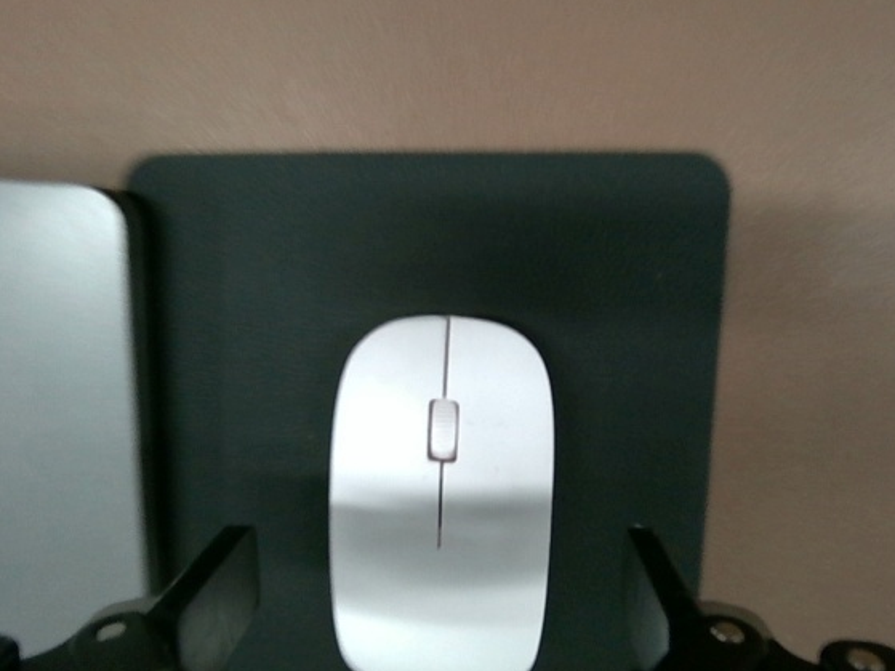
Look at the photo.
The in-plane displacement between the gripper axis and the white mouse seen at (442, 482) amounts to 0.0 inches right and 0.8 inches up.
